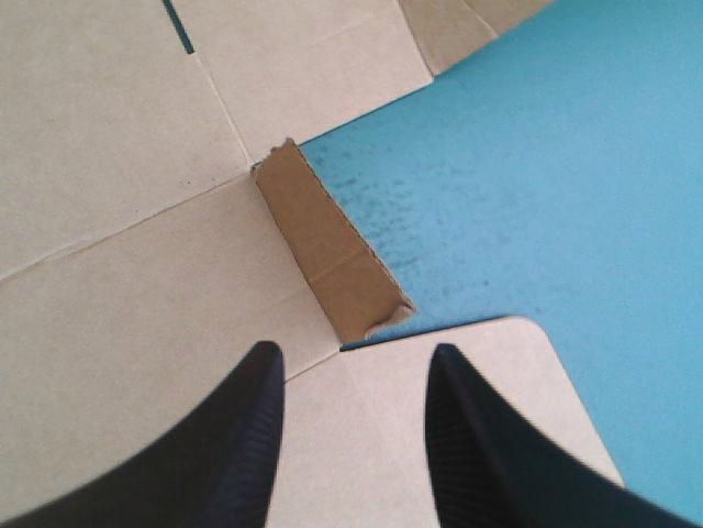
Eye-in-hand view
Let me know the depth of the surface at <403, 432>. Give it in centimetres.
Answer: 27.3 centimetres.
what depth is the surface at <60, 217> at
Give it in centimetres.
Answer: 24.6 centimetres.
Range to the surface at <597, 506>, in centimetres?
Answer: 6.4 centimetres.
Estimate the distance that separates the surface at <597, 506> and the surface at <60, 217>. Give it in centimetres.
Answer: 24.5 centimetres.
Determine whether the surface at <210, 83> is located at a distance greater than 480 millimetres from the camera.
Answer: No.
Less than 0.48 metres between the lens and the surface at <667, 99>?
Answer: Yes.
